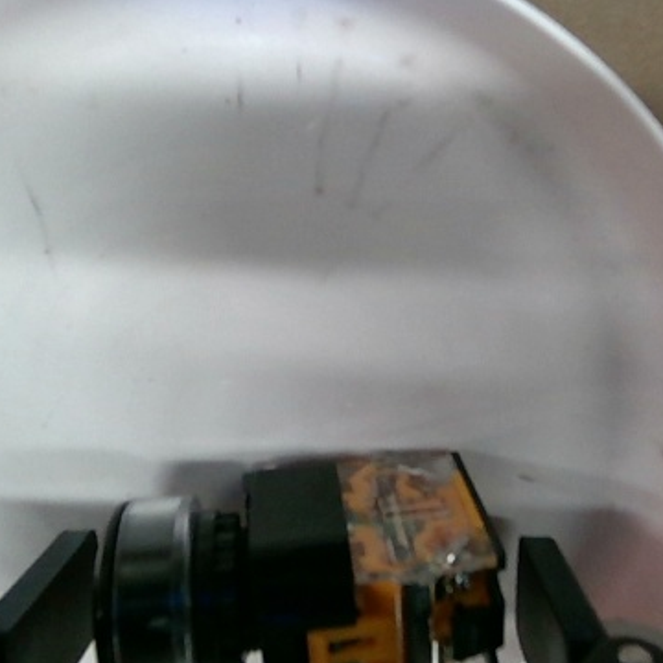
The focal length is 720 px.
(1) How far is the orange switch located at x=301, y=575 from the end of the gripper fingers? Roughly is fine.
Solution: 5 cm
